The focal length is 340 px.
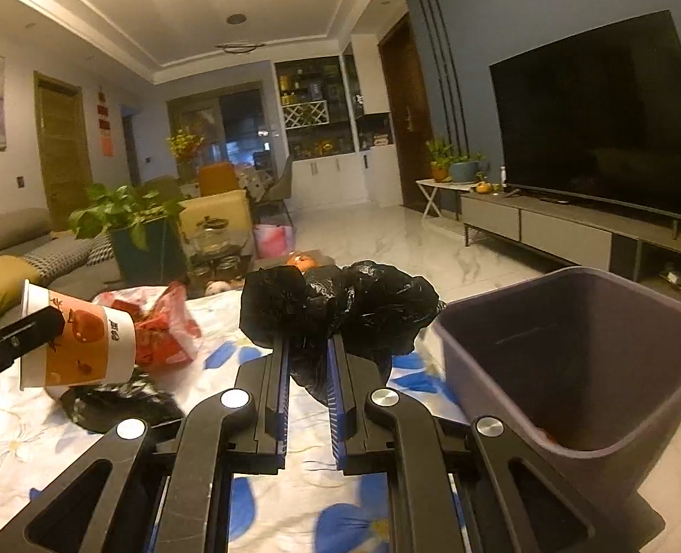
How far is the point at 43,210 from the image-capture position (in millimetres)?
1832

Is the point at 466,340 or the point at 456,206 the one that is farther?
the point at 456,206

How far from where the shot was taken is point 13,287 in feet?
3.75

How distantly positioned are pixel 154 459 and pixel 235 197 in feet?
7.61

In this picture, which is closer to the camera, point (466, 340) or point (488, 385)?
point (488, 385)

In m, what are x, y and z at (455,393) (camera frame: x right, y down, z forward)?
(0.102, 0.103, 0.275)

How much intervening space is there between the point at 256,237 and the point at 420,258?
1.15 metres

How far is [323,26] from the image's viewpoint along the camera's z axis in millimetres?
3820

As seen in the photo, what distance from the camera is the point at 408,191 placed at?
4.39 metres

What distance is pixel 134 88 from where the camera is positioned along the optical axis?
12.295 feet

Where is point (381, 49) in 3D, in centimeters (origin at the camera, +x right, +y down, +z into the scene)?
(63.9, -305.2, 390.4)

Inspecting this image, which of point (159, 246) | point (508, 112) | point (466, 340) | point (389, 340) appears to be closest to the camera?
point (389, 340)

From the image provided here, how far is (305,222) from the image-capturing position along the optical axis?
4154mm

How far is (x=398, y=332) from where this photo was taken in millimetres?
148

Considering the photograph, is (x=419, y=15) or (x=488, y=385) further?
(x=419, y=15)

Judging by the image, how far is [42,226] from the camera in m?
1.78

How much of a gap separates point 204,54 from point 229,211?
135.78 inches

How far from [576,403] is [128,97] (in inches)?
217.80

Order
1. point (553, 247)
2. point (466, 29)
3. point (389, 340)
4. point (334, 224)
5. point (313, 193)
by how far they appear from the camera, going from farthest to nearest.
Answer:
1. point (313, 193)
2. point (334, 224)
3. point (466, 29)
4. point (553, 247)
5. point (389, 340)

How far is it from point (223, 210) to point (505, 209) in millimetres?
1800

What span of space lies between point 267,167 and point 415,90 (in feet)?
8.14

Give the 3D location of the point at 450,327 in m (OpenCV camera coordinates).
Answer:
(0.111, 0.052, 0.330)

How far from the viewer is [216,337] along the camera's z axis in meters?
0.39
